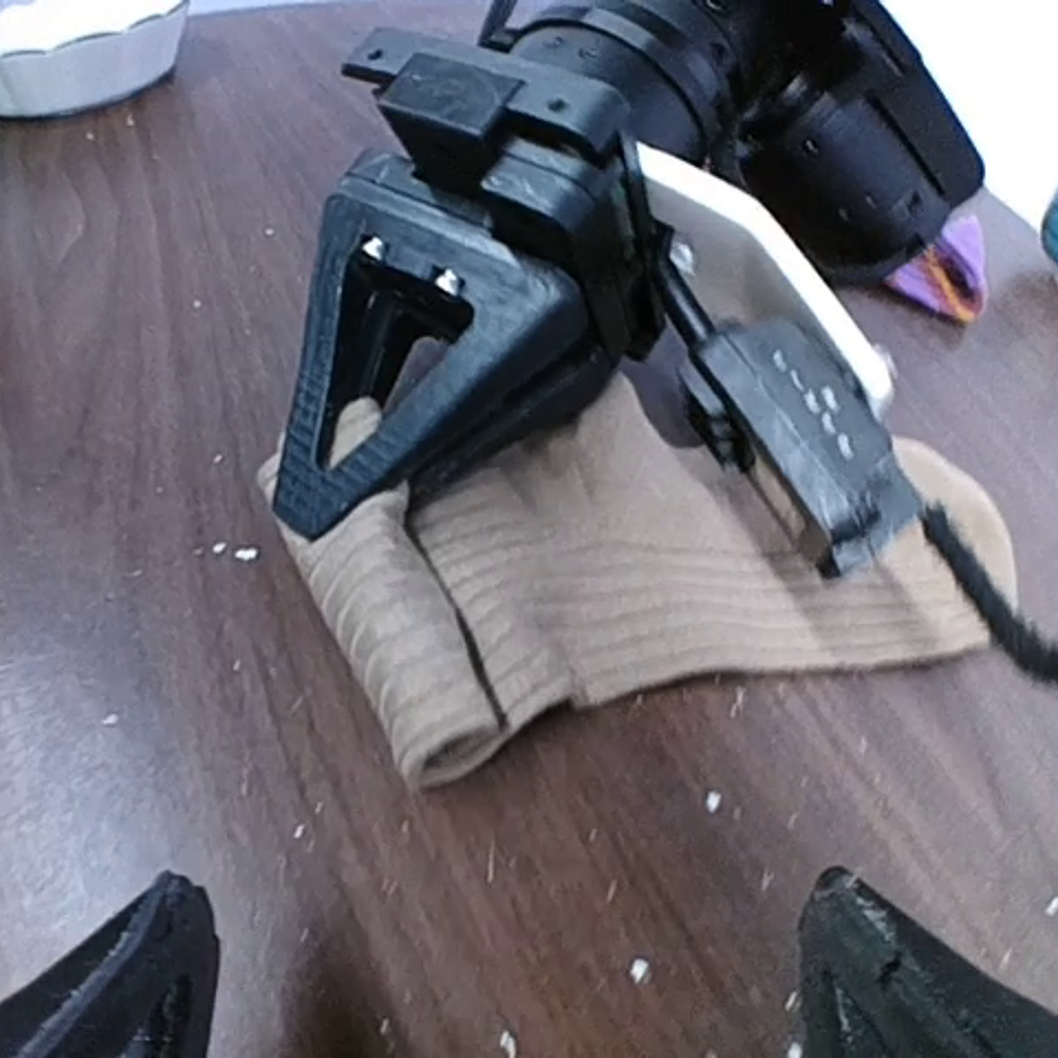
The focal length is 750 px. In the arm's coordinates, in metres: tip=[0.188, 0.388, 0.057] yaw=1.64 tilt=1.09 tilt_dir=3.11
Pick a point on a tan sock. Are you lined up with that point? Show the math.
Tan sock: pixel (598, 567)
Going straight down, the gripper lands at: (462, 954)
Gap right in the picture ≈ 0.032 m
Gap up in the picture ≈ 0.091 m
Picture right, in the arm's axes = (cos(yaw), sin(yaw)) = (cos(1.64), sin(1.64)) = (-0.069, 0.998)
Picture up, in the arm's axes = (-sin(yaw), cos(yaw)) = (-0.998, -0.069)
Move = gap right × picture right + gap up × picture up = 0.032 × (-0.069, 0.998) + 0.091 × (-0.998, -0.069) = (-0.093, 0.026) m
Goal = tip + move = (0.188, 0.388) + (-0.093, 0.026) = (0.095, 0.414) m
Distance to move = √((-0.093)² + 0.026²) = 0.097 m
Lined up (within 0.02 m)? 0.097 ≥ 0.02, so no
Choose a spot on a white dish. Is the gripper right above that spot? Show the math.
White dish: pixel (98, 67)
Going straight down, the gripper lands at: (462, 954)
Gap right in the picture ≈ -0.197 m
Gap up in the picture ≈ 0.349 m
Picture right, in the arm's axes = (cos(yaw), sin(yaw)) = (cos(1.64), sin(1.64)) = (-0.069, 0.998)
Picture up, in the arm's axes = (-sin(yaw), cos(yaw)) = (-0.998, -0.069)
Move = gap right × picture right + gap up × picture up = -0.197 × (-0.069, 0.998) + 0.349 × (-0.998, -0.069) = (-0.335, -0.221) m
Goal = tip + move = (0.188, 0.388) + (-0.335, -0.221) = (-0.147, 0.167) m
Distance to move = √((-0.335)² + (-0.221)²) = 0.401 m
Lined up (within 0.02 m)? 0.401 ≥ 0.02, so no
